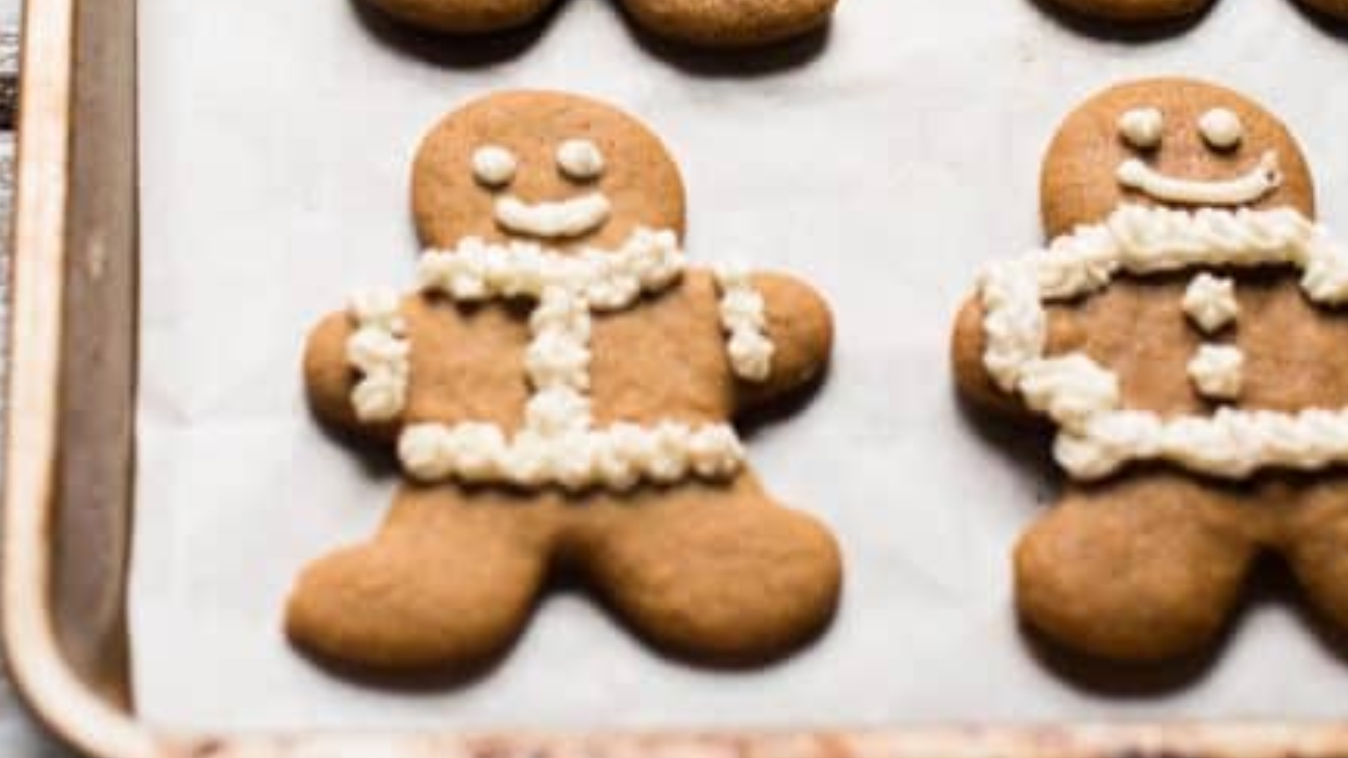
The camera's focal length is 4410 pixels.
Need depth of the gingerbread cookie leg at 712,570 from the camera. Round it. 0.67 meters or so.
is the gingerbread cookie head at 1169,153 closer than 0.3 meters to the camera no
